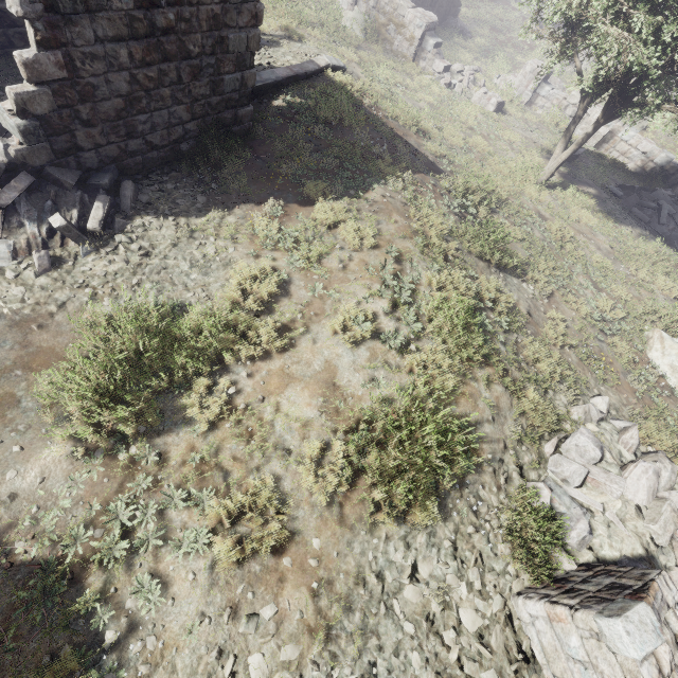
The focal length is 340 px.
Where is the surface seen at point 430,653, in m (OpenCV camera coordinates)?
(1.06, 3.64, 3.93)

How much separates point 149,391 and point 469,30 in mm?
37046

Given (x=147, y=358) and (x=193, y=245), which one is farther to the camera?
(x=193, y=245)

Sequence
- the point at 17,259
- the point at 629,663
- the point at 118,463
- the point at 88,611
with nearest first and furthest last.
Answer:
1. the point at 629,663
2. the point at 88,611
3. the point at 118,463
4. the point at 17,259

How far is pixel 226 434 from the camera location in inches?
194

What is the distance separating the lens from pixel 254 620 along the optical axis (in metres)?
3.76

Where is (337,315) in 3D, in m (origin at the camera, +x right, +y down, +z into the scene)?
(-0.03, -0.44, 6.21)

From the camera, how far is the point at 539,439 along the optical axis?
18.9 feet

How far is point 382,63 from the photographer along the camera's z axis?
55.2 ft

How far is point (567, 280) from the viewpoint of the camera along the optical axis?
10.1 metres

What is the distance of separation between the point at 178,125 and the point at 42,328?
5345 millimetres

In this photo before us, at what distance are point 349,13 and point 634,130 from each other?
1670 cm

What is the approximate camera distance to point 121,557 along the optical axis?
13.0 ft

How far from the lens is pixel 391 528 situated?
14.6 feet

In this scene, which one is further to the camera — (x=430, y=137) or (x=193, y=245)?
(x=430, y=137)

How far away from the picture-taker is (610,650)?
10.9 ft

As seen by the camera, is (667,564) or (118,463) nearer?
(118,463)

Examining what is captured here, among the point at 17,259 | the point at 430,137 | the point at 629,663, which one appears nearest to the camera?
the point at 629,663

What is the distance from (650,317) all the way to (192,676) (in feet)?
43.7

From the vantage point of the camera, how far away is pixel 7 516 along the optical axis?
389 cm

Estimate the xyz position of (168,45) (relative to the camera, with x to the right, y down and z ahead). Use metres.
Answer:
(-3.17, -5.49, 6.33)

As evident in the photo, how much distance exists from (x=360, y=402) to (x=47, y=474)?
415 cm

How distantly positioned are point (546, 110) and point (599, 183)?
7118 millimetres
